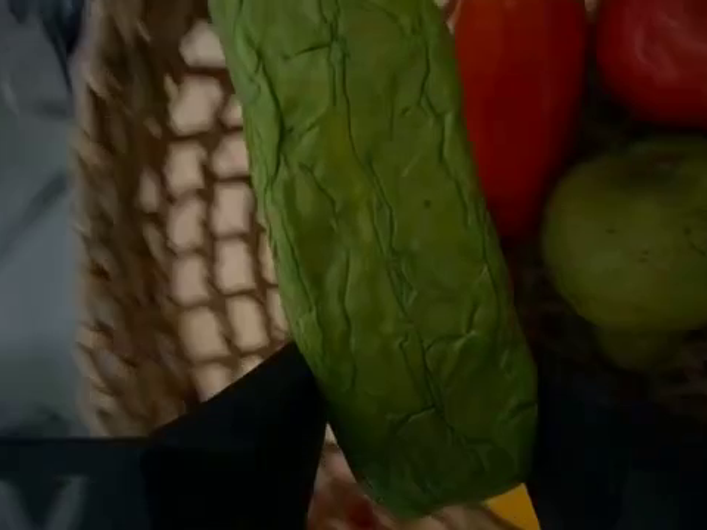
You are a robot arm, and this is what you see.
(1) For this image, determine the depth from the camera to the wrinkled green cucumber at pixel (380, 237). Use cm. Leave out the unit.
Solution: 7.9
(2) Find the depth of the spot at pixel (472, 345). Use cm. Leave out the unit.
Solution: 7.9
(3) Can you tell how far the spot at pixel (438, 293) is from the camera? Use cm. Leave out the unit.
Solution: 7.9
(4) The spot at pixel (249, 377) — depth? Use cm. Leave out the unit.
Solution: 7.8
